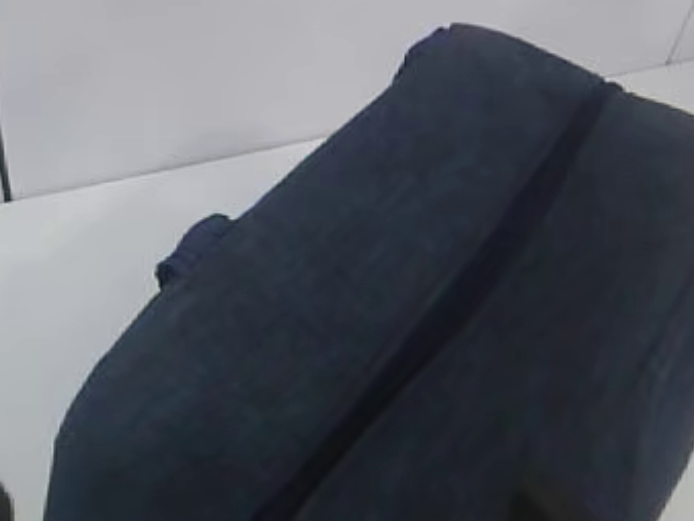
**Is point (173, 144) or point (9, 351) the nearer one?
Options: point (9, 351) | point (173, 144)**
point (9, 351)

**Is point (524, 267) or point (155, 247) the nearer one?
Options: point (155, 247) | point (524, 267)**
point (524, 267)

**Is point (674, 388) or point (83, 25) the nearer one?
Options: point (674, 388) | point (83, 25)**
point (674, 388)

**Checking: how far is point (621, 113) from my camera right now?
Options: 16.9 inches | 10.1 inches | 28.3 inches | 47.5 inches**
10.1 inches

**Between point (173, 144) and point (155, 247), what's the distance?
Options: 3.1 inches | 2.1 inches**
2.1 inches

